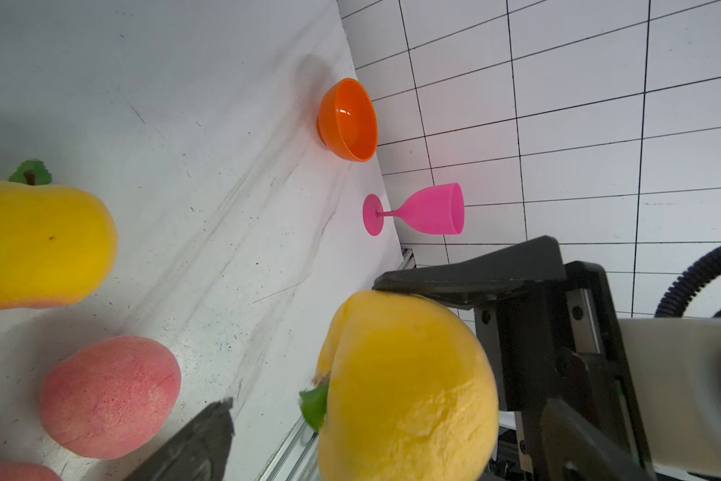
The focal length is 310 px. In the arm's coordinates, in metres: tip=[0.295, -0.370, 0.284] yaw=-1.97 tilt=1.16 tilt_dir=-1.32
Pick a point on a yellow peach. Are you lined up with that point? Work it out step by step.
Yellow peach: pixel (406, 400)
Going straight down, the gripper lands at: (51, 337)
Offset right in the image: about 0.003 m
Offset up in the image: about 0.003 m
Image right, in the arm's axes = (cos(yaw), sin(yaw)) = (cos(-1.97), sin(-1.97)) = (-0.389, -0.921)
Image up, in the arm's axes = (-sin(yaw), cos(yaw)) = (0.921, -0.389)
Move = offset right * image right + offset up * image up = 0.003 * (-0.389, -0.921) + 0.003 * (0.921, -0.389) = (0.002, -0.004) m
Goal = tip + move = (0.295, -0.370) + (0.002, -0.004) = (0.297, -0.374) m
Length of the move = sqrt(0.002^2 + (-0.004)^2) = 0.004 m
Lined up (within 0.02 m)? 0.004 < 0.02, so yes
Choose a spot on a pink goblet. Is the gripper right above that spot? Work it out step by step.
Pink goblet: pixel (430, 209)
Going straight down, the gripper lands at: (51, 337)
Offset right in the image: about 0.388 m
Offset up in the image: about 0.138 m
Image right, in the arm's axes = (cos(yaw), sin(yaw)) = (cos(-1.97), sin(-1.97)) = (-0.389, -0.921)
Image up, in the arm's axes = (-sin(yaw), cos(yaw)) = (0.921, -0.389)
Move = offset right * image right + offset up * image up = 0.388 * (-0.389, -0.921) + 0.138 * (0.921, -0.389) = (-0.024, -0.411) m
Goal = tip + move = (0.295, -0.370) + (-0.024, -0.411) = (0.271, -0.781) m
Length of the move = sqrt((-0.024)^2 + (-0.411)^2) = 0.412 m
Lined up (within 0.02 m)? 0.412 >= 0.02, so no
